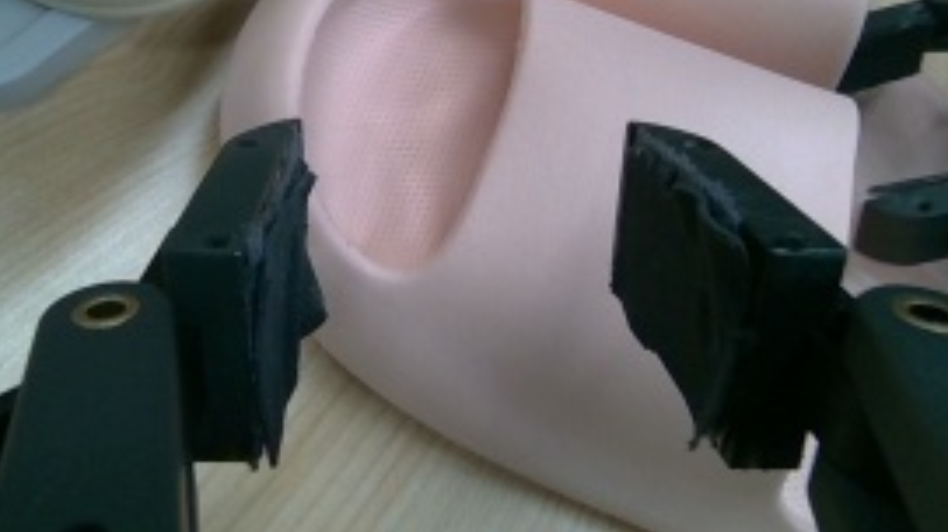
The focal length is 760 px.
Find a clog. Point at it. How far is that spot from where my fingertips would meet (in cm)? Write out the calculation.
Where the fingertips would meet: at (456, 185), depth ~ 11.2 cm
Clog: at (463, 89), depth ~ 18.3 cm
Forward = object depth - fingertip depth = 18.3 - 11.2 = 7.1 cm
Right of the fingertips ~ 0.8 cm
Down from the fingertips ~ -2.2 cm
Distance = sqrt(forward**2 + right**2 + down**2) = sqrt(7.1**2 + 0.8**2 + (-2.2)**2) = 7.5 cm
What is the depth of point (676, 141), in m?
0.100
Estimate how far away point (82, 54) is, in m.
0.188
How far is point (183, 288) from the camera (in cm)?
7.4
